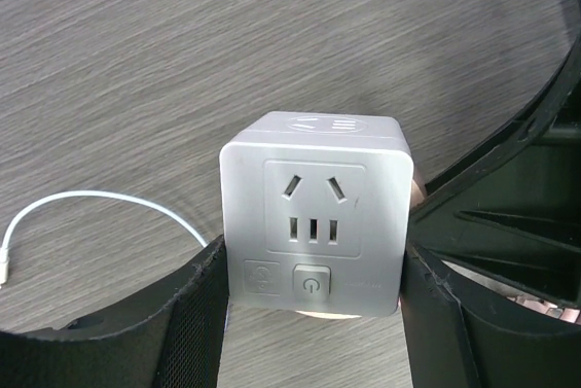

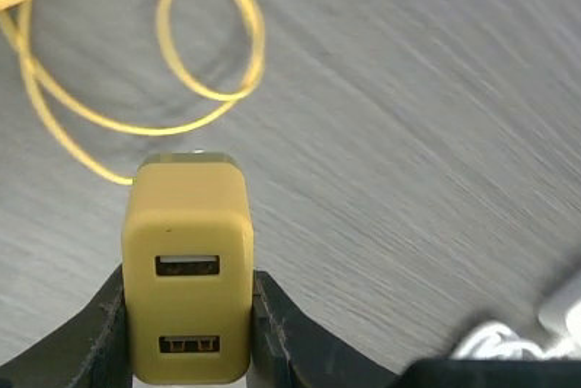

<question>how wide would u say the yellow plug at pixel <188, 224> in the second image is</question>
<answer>2.6 cm</answer>
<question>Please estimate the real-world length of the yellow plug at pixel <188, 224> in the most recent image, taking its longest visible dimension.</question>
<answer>5.2 cm</answer>
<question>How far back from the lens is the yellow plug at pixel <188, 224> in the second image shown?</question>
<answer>11.0 cm</answer>
